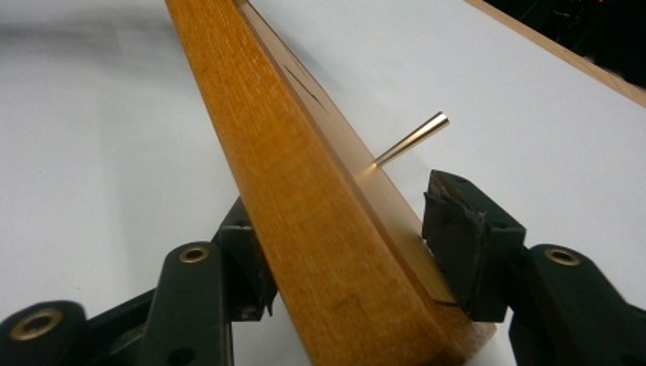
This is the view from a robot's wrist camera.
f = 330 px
Question: Tell me the distance from the viewpoint to point 474,48.
Answer: I'd estimate 33.1 centimetres.

Question: Seen from the camera, which is farther off, point 497,35 or point 268,345?
Answer: Point 497,35 is farther.

Question: Estimate how far point 320,266 lies from point 434,17 in the physical scene.
Answer: It's about 39.0 centimetres.

Question: Depth estimate for point 402,31, please.
Answer: 33.3 centimetres from the camera.

Question: Which of these two is further from the camera: point 265,299, point 434,17?
Answer: My answer is point 434,17.

